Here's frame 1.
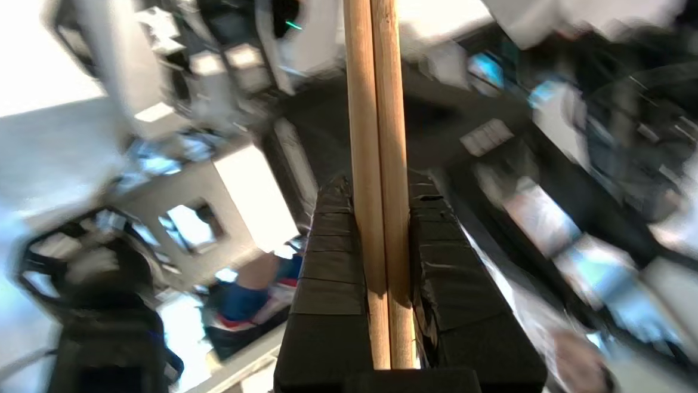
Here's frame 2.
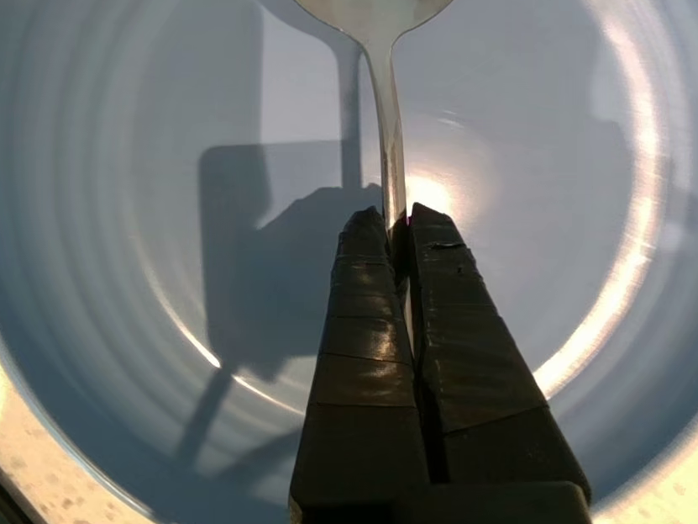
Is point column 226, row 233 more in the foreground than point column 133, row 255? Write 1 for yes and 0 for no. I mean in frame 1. 0
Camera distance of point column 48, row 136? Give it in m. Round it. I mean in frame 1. 1.04
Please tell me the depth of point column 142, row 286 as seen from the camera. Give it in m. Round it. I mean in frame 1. 0.37
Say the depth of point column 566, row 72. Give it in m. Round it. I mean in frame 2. 0.14
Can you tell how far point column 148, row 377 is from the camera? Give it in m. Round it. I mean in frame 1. 0.31
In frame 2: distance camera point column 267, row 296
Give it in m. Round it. 0.15
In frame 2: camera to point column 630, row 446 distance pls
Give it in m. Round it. 0.15
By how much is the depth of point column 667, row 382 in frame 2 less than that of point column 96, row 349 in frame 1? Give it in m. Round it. 0.16
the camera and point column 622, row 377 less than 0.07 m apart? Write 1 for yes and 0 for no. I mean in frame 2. 0
